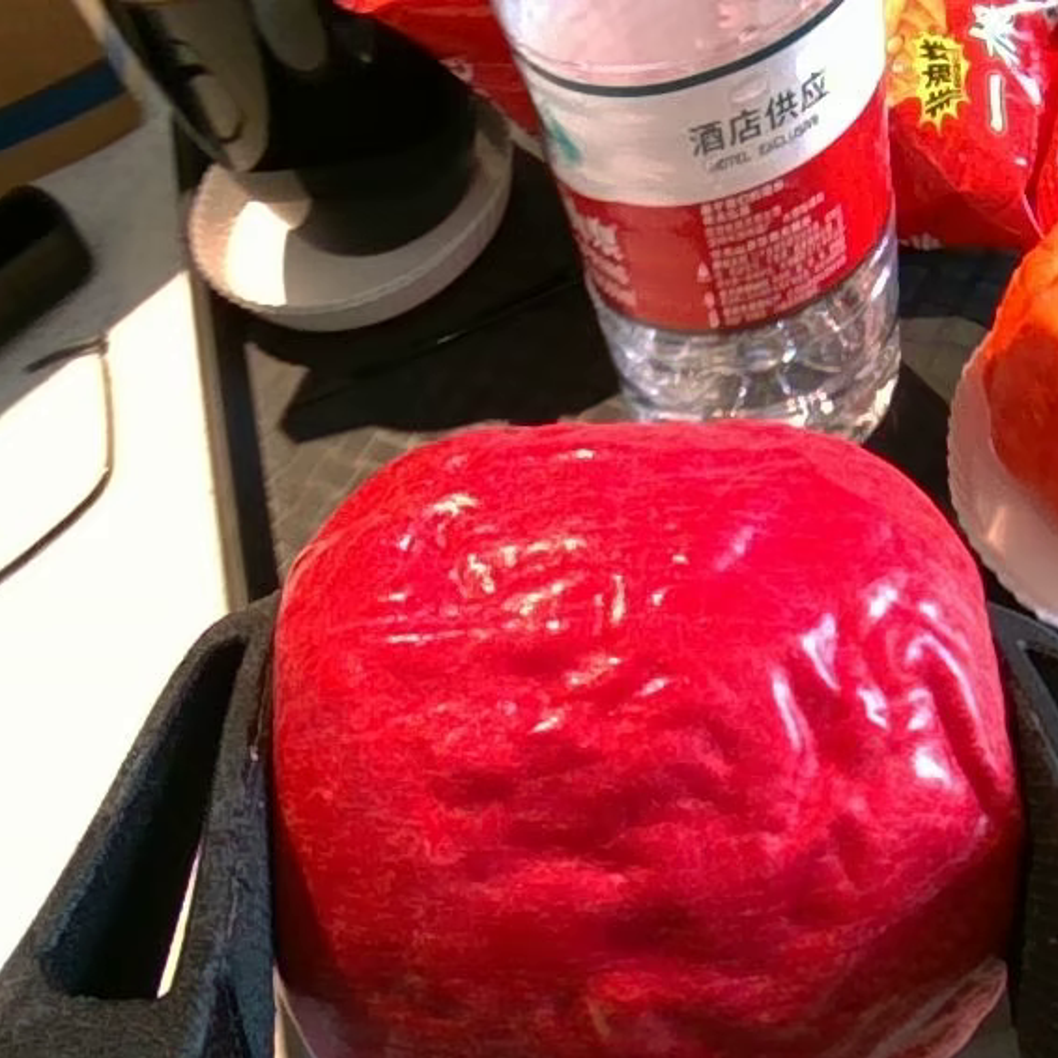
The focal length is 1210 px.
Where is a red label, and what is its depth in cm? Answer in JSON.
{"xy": [705, 268], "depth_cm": 23.7}
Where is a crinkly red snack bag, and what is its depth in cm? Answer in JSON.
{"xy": [987, 68], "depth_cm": 29.5}
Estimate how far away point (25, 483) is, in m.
0.400
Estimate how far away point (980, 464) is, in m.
0.278
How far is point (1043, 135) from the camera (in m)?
0.302
